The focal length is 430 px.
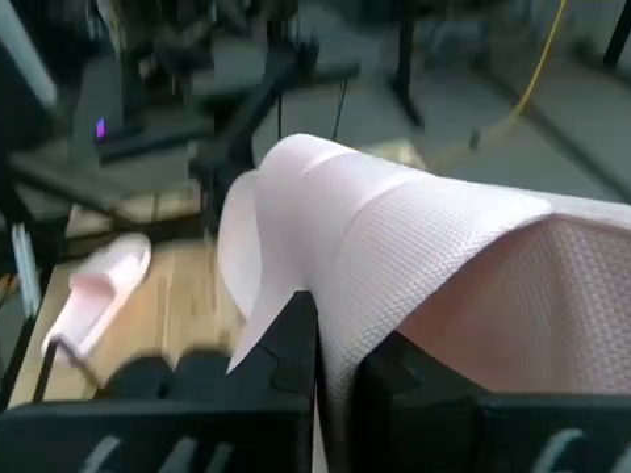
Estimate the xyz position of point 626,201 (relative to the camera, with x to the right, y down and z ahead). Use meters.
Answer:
(1.471, -0.165, 2.119)

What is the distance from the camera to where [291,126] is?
108.23 inches

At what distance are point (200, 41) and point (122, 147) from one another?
22.83 inches

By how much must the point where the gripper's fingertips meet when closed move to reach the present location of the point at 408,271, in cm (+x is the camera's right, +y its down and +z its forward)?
(1.5, -1.2, -2.7)

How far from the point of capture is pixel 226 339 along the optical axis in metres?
0.652

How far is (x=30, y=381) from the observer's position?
2.017ft

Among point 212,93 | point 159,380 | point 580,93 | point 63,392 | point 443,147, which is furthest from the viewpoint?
point 580,93

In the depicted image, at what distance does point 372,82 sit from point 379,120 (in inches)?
22.17

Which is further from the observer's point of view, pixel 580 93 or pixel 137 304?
pixel 580 93

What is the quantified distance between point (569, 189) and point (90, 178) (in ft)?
7.148

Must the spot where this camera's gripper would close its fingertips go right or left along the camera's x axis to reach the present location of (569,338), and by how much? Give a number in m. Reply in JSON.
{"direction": "right", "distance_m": 0.059}

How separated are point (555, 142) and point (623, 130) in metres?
0.401

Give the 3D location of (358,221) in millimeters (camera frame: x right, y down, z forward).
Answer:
(10, -4, 101)

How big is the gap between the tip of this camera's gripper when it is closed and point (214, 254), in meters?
0.702

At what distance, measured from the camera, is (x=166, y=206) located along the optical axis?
2.913 feet

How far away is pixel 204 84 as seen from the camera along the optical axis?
1.017 meters

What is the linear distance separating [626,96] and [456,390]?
11.297 feet

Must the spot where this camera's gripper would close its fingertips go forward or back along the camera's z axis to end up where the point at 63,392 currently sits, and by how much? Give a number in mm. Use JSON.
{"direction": "forward", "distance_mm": 488}

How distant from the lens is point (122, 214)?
75.8 cm

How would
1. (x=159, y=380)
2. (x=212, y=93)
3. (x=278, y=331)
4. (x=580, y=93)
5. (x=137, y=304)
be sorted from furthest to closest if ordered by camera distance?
(x=580, y=93)
(x=212, y=93)
(x=137, y=304)
(x=159, y=380)
(x=278, y=331)

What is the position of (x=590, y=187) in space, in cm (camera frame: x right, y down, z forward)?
(136.5, -24.5, 221.0)

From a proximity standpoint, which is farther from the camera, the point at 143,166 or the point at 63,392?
the point at 143,166

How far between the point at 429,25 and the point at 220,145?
11.238 ft

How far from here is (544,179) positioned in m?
2.274

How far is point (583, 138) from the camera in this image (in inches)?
98.46

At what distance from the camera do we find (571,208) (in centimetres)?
10.4

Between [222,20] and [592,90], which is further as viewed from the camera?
[592,90]
